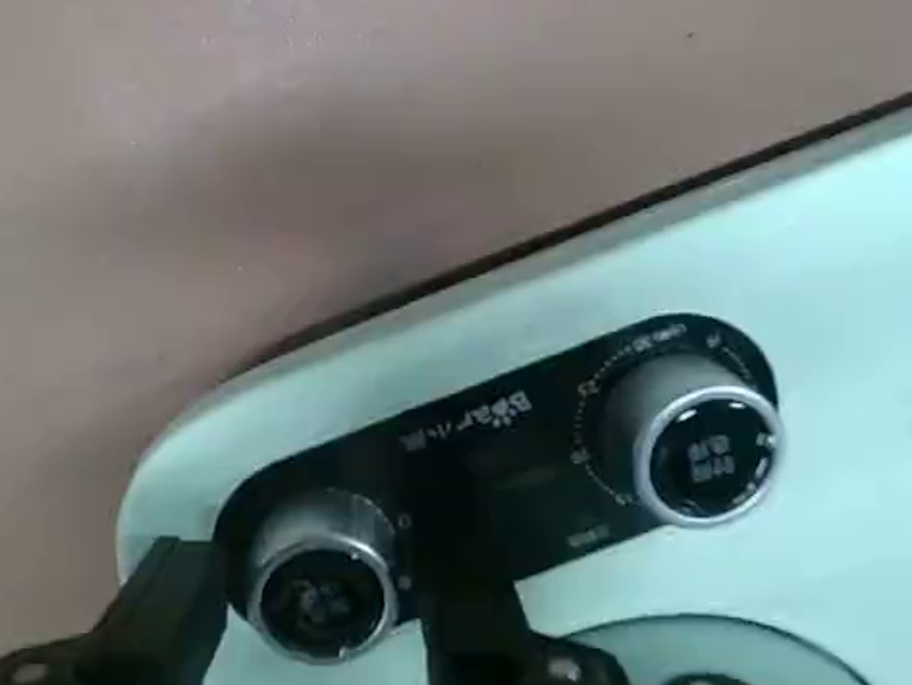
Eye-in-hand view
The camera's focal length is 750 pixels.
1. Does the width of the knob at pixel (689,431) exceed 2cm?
Yes.
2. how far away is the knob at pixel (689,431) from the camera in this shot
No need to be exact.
About 15cm.
